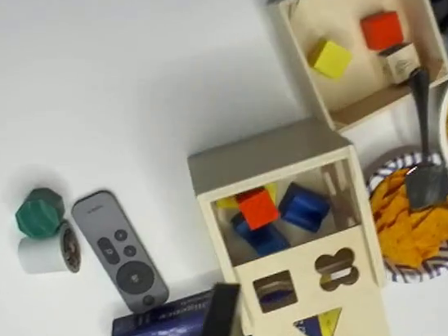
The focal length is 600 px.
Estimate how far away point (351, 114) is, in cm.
59.5
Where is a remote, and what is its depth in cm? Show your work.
Position in the image: (119, 250)
Edge pixels: (85, 195), (154, 305)
Span in pixels = √((154 − 85)² + (305 − 195)²) = 130 px
Physical span ≈ 13.9 cm
Distance = focal length × physical span ÷ span in pixels = 600 × 13.9 ÷ 130 = 64.2 cm
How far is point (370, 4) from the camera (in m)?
0.598
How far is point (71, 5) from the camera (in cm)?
54.6
